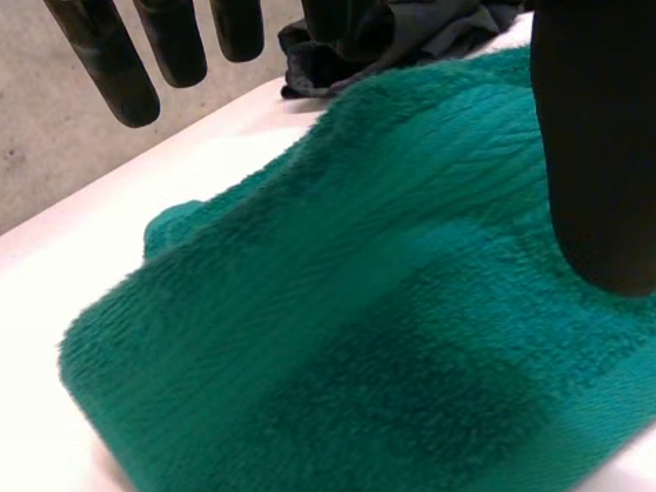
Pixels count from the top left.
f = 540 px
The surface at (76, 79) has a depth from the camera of 68.9 centimetres.
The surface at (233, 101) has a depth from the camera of 86.4 centimetres.
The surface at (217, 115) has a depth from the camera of 80.2 centimetres.
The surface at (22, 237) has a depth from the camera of 57.7 centimetres.
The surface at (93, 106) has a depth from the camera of 70.7 centimetres.
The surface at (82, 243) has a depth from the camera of 46.9 centimetres.
